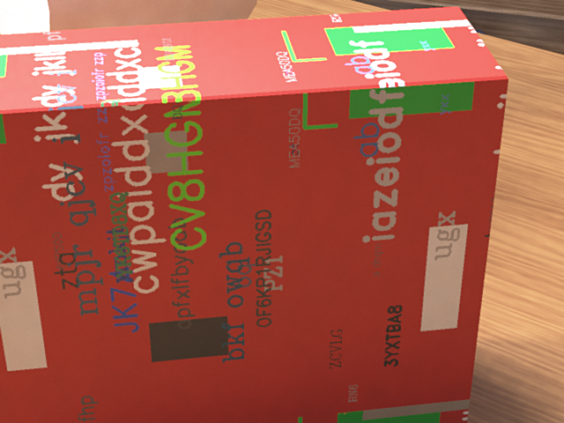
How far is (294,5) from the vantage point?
2.646 feet

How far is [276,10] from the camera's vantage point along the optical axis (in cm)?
80.0

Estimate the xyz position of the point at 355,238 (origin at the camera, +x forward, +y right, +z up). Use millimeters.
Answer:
(401, 25, -9)

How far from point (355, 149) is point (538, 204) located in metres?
0.24

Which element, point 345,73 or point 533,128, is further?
point 533,128

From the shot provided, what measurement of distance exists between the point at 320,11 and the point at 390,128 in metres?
0.43

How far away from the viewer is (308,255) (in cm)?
40.2

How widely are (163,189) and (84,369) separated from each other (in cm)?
7.9

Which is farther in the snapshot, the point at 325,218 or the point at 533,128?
the point at 533,128

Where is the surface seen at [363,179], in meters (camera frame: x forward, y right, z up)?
(0.388, 0.027, 0.011)

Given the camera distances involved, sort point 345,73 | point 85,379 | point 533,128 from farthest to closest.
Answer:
point 533,128 > point 85,379 > point 345,73

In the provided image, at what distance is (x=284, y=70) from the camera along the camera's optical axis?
378 millimetres

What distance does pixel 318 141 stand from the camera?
1.240 feet

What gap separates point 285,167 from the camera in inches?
15.01

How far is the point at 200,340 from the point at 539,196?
0.25 meters

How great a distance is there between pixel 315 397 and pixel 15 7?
0.922 feet

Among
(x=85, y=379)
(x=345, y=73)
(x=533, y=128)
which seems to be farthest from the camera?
(x=533, y=128)

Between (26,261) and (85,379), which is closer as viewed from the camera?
(26,261)

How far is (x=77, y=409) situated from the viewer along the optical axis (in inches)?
16.67

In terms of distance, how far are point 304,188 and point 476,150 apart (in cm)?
5.8

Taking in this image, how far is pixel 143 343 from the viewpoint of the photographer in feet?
1.35

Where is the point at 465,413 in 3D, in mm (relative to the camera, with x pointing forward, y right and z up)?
(455, 71, -78)

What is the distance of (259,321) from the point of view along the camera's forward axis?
0.41 m
